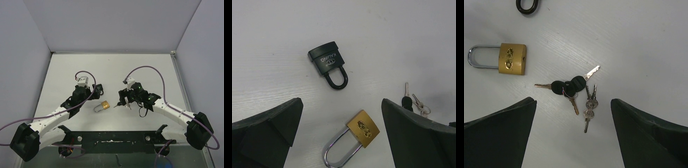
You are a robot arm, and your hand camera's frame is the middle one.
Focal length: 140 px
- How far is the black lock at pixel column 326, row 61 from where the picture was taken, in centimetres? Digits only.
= 24.7
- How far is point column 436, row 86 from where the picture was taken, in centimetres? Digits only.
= 36.8
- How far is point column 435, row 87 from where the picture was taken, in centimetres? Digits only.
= 36.5
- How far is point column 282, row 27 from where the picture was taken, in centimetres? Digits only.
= 25.6
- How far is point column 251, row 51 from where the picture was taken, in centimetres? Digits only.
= 23.0
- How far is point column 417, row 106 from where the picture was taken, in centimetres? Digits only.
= 32.9
